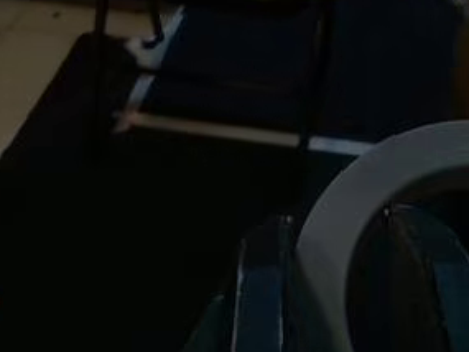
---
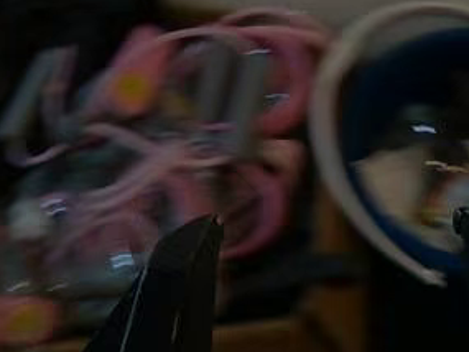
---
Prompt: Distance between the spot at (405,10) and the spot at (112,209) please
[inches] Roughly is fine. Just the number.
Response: 14

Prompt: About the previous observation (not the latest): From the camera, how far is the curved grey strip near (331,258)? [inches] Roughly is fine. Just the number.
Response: 4

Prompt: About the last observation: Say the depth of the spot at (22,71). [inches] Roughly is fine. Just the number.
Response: 29

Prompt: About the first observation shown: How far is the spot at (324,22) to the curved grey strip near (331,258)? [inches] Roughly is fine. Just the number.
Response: 42

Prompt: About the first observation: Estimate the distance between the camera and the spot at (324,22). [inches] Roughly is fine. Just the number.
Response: 44

